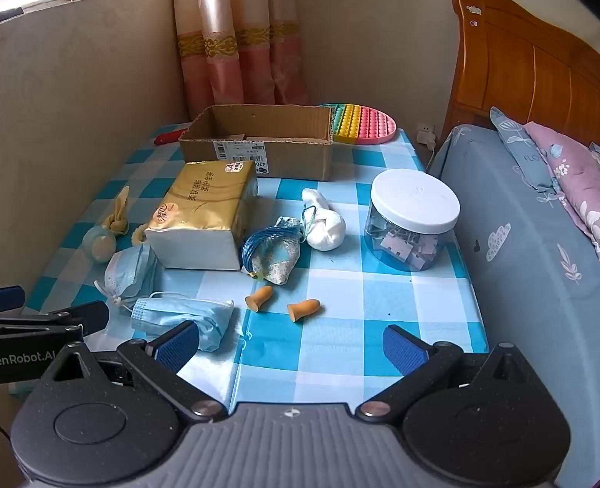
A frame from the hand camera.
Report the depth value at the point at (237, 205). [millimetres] 279 mm
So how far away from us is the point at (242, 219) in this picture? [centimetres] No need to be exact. 30 cm
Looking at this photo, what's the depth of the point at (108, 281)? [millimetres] 244 mm
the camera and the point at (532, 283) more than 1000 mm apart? no
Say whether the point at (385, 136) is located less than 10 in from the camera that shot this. no
